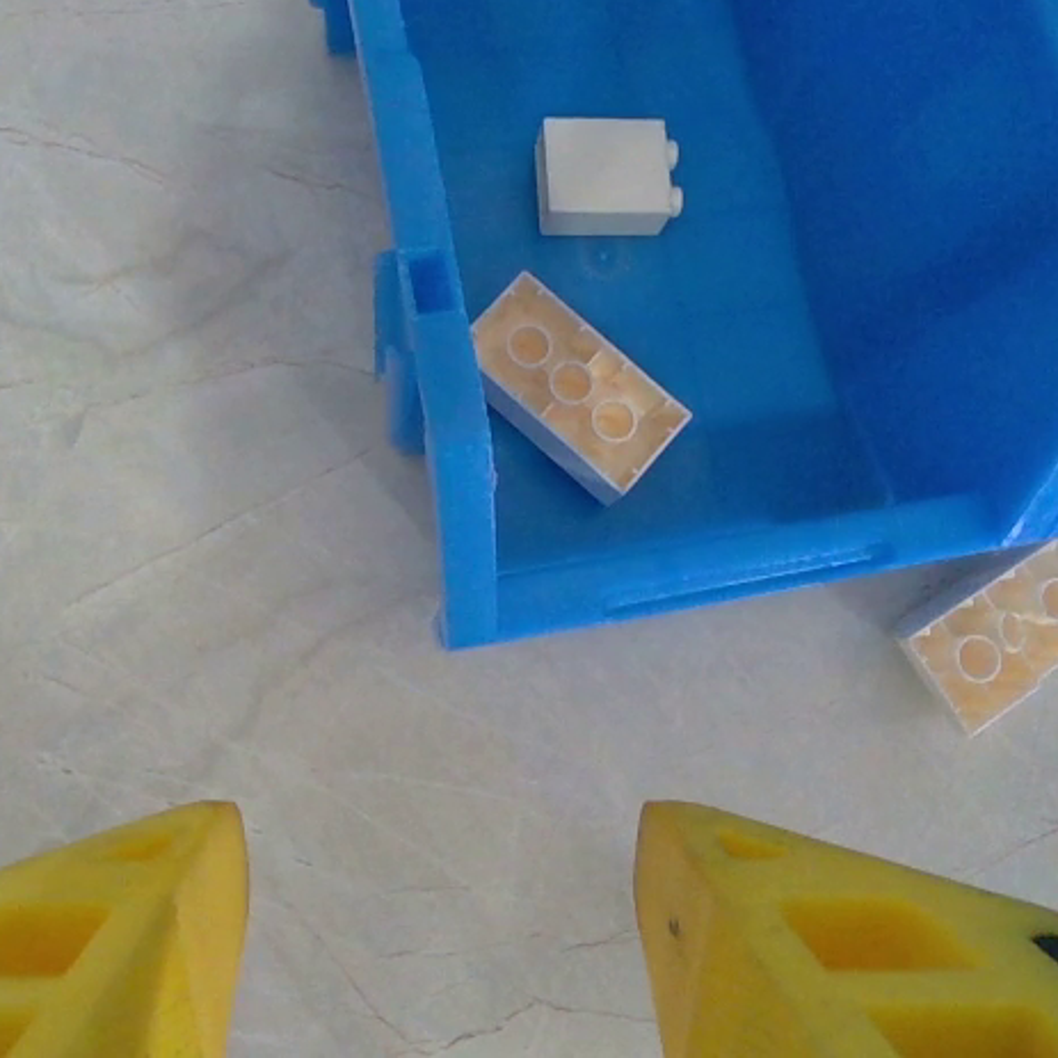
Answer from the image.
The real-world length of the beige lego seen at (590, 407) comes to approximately 6.4 cm.
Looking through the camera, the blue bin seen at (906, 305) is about 24.2 cm away.
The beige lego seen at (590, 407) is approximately 3.5 cm in width.
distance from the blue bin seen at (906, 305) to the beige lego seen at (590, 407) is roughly 8.9 cm
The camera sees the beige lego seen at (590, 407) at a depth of 25.3 cm.
